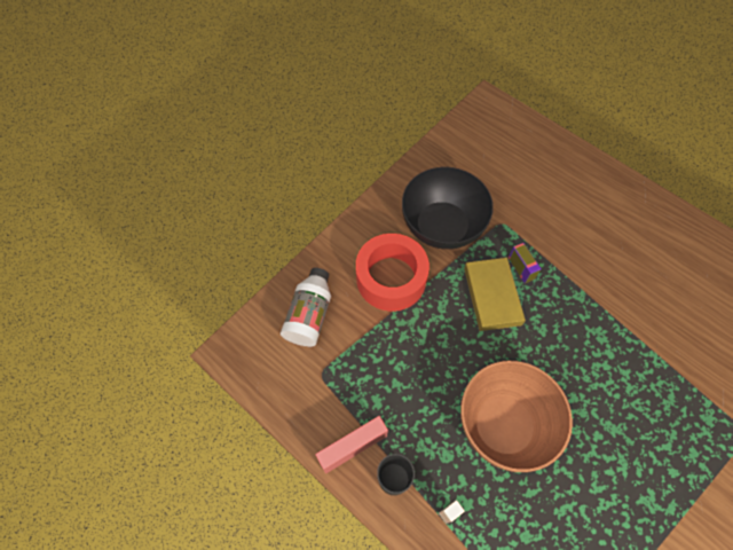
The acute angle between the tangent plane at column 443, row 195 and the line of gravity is 43°.
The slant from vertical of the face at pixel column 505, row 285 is 90°.
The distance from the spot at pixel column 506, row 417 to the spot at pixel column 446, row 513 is 6.7 inches.
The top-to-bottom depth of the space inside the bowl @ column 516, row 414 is 2.6 inches.
